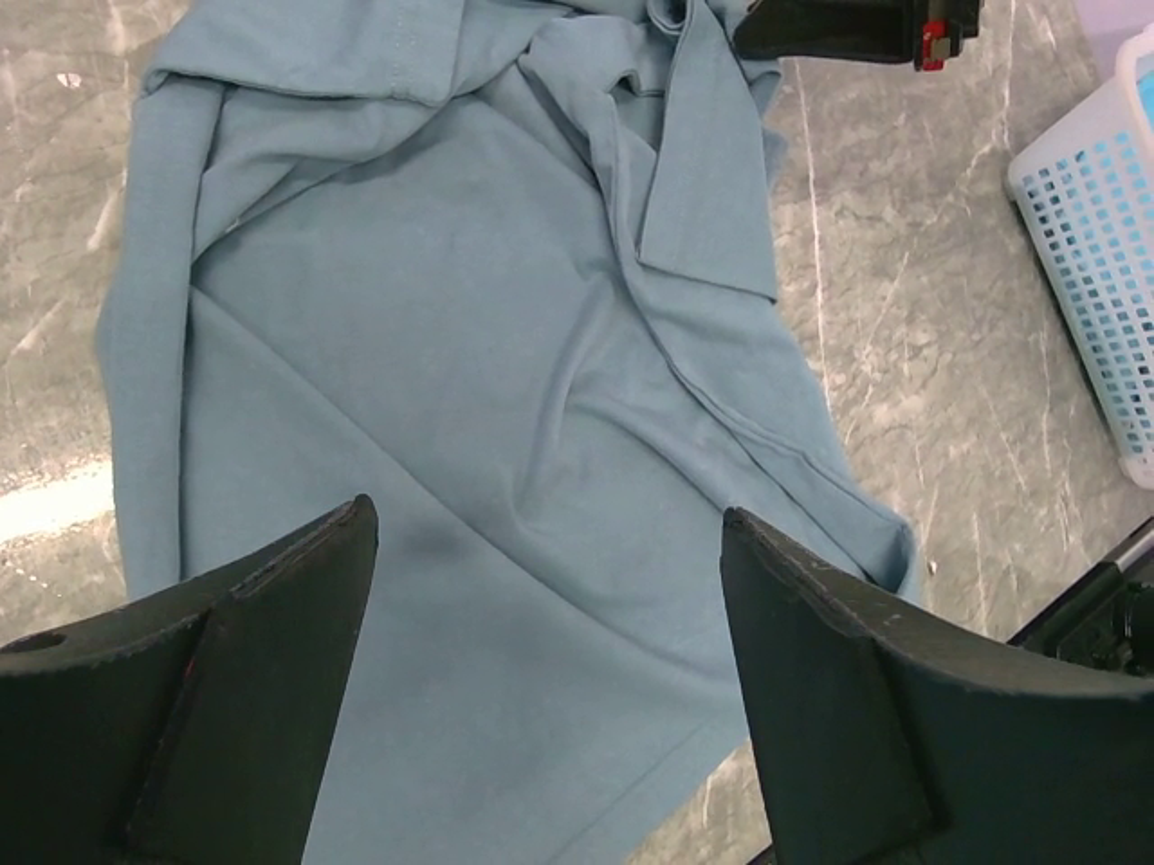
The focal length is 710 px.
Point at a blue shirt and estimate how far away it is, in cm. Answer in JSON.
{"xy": [487, 361], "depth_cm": 32.6}
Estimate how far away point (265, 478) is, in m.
0.28
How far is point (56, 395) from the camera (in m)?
0.25
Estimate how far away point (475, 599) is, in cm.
30.8
